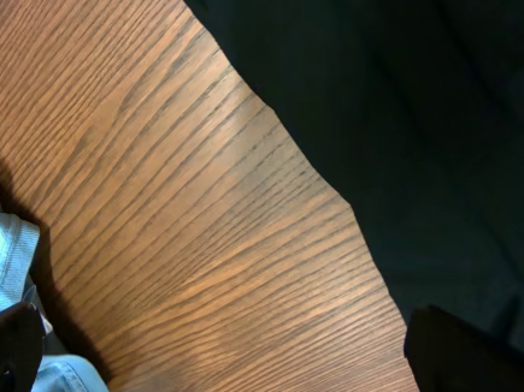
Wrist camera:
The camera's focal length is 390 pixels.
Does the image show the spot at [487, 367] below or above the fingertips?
below

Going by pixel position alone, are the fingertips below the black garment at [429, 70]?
yes

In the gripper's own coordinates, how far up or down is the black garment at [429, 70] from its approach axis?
up: 45 millimetres

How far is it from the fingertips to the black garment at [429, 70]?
144 millimetres

